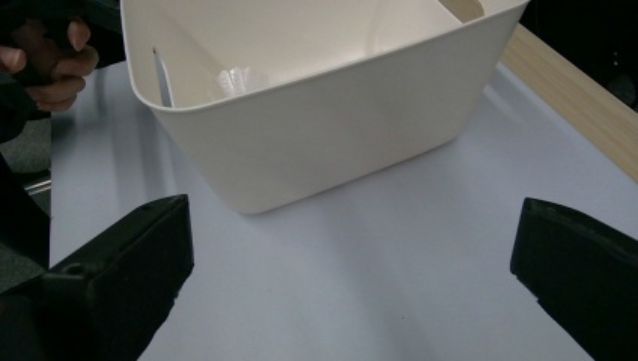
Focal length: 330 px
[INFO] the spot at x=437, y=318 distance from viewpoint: 24 cm
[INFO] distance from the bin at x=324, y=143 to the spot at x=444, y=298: 15 cm
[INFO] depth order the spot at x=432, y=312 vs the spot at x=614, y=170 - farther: The spot at x=614, y=170
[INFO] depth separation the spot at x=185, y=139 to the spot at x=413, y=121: 6 cm
